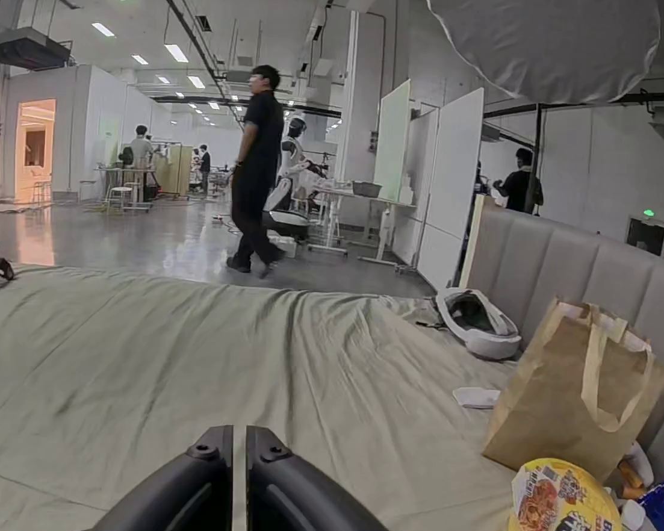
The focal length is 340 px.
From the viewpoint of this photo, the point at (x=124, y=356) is 0.51 m away.
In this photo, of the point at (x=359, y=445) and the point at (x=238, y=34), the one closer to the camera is the point at (x=359, y=445).
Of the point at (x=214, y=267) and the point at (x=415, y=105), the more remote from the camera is the point at (x=415, y=105).
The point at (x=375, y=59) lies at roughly 5.48 m from the camera.
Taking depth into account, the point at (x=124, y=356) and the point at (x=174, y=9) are 6.16 m apart.
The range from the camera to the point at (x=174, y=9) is 4.27 m.
